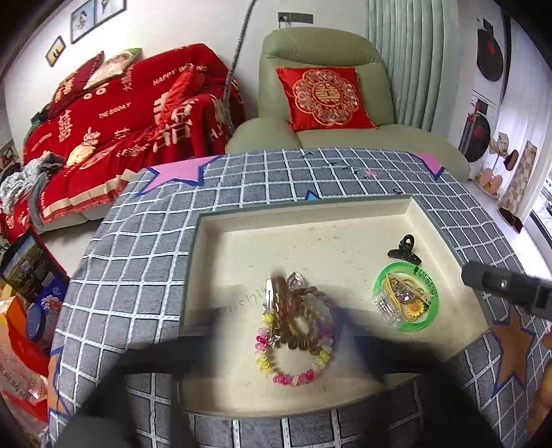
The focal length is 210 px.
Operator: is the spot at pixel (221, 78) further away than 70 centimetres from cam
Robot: Yes
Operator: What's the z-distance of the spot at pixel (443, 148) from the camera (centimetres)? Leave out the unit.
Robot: 63.0
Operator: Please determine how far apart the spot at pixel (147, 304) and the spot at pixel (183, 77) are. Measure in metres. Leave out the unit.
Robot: 0.974
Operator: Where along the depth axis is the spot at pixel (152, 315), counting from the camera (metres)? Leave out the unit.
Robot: 0.183
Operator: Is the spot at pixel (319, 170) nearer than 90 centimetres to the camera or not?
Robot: Yes
